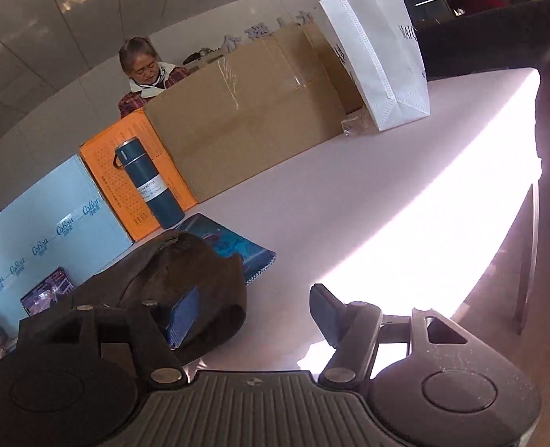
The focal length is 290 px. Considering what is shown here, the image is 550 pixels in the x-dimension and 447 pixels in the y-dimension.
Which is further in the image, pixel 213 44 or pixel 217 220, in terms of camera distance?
pixel 213 44

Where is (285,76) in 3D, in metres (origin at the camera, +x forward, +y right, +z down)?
(0.624, 0.029, -0.340)

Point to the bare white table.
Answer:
(400, 213)

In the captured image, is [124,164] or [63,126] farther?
[63,126]

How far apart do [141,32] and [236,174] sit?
405.0 cm

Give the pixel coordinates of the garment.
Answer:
(183, 272)

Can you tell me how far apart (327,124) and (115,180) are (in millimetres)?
549

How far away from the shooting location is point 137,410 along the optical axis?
0.044 meters

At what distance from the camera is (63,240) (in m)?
0.603

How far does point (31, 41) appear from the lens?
1681 millimetres

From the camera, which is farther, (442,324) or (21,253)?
(21,253)

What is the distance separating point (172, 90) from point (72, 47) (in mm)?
3270

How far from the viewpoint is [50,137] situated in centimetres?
325.8

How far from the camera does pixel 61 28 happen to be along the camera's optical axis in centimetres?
187.0

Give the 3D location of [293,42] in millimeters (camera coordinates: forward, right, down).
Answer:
(594, 51, -420)

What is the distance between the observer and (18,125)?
2.972m

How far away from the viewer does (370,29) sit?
43.5cm

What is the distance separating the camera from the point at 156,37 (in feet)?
11.654

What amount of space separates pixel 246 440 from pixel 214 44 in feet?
16.036
